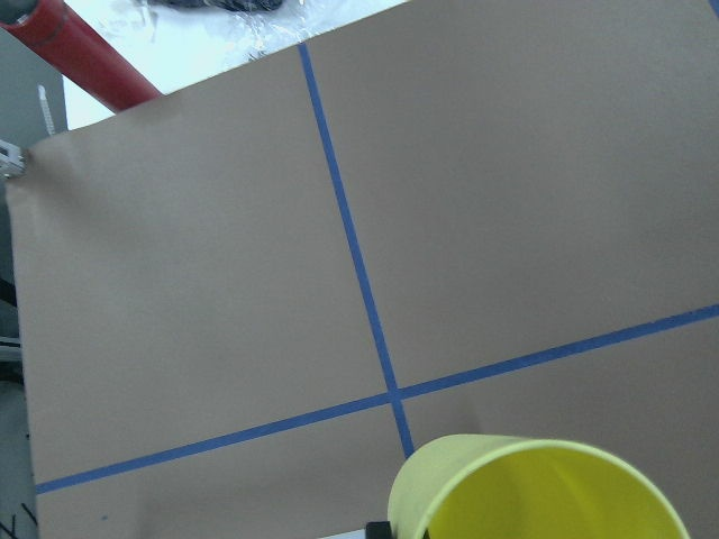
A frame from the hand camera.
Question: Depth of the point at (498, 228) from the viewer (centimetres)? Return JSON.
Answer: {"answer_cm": 49.7}

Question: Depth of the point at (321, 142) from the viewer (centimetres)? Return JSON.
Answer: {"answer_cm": 56.0}

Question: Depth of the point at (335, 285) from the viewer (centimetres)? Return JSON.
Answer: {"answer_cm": 52.1}

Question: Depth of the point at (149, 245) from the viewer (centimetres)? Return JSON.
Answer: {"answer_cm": 58.0}

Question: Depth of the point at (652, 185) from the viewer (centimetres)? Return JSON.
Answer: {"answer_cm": 47.3}

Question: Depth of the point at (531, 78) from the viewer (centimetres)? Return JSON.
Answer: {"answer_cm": 52.2}

